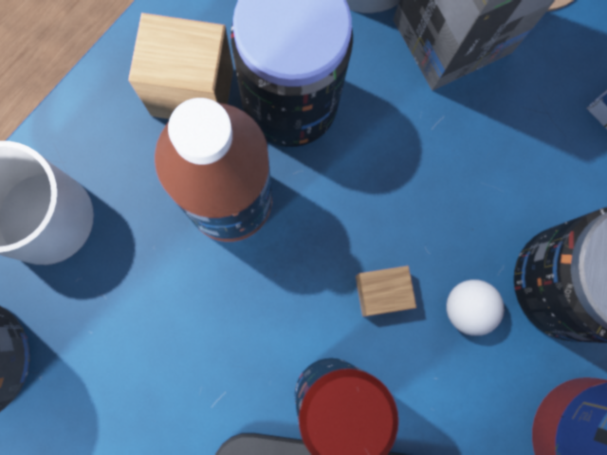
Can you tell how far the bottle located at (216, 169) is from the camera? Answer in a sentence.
It's about 329 millimetres away.

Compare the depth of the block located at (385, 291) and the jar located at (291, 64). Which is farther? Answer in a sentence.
The block is further.

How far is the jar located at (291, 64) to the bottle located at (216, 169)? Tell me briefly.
Somewhere around 78 millimetres.

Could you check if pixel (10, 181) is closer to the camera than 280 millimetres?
No

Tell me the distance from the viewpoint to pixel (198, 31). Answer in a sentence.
Its depth is about 422 millimetres.

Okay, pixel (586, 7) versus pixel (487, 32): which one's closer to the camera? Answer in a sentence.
I'd say pixel (487, 32).

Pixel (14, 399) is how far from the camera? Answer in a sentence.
It's about 451 millimetres away.

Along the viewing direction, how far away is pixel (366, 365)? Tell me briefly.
Maybe 463 millimetres.

